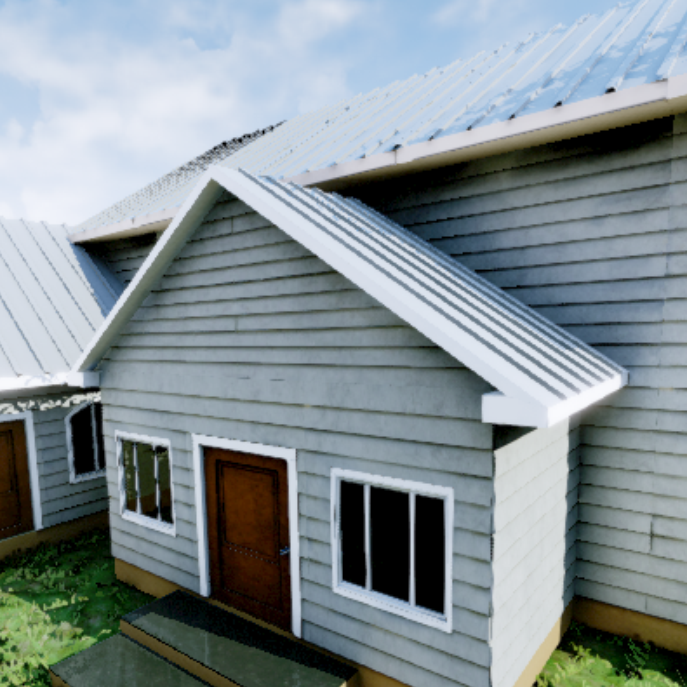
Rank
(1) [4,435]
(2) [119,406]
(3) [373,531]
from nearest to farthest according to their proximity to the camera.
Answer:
(3) [373,531] → (2) [119,406] → (1) [4,435]

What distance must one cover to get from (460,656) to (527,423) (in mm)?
2389

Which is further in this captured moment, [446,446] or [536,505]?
[536,505]

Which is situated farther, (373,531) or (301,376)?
(301,376)

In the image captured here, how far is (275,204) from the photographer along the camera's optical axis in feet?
19.6

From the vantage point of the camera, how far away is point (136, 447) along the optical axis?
7.84 metres

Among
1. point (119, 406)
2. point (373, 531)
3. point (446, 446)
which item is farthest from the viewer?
point (119, 406)

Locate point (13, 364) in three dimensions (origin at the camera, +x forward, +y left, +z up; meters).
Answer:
(8.76, 5.63, -0.34)

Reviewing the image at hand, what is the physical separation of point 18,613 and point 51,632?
0.84 meters

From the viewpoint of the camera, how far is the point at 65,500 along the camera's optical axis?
32.1 feet

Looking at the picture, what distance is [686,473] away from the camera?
6.83 m

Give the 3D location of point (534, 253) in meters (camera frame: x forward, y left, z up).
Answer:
(7.67, -2.35, 1.10)

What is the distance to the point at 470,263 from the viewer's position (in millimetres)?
8119

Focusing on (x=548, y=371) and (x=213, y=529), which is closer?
(x=548, y=371)

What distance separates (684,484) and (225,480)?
534cm

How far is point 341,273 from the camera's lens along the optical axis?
5.71 meters

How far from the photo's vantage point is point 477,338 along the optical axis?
16.7ft

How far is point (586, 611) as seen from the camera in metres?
7.43

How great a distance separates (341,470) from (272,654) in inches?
92.1

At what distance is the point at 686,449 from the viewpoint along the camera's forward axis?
683cm

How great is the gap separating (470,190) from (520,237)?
96cm

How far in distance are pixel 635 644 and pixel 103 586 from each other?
747 centimetres

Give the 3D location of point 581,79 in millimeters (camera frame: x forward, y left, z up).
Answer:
(7531, -2762, 3115)
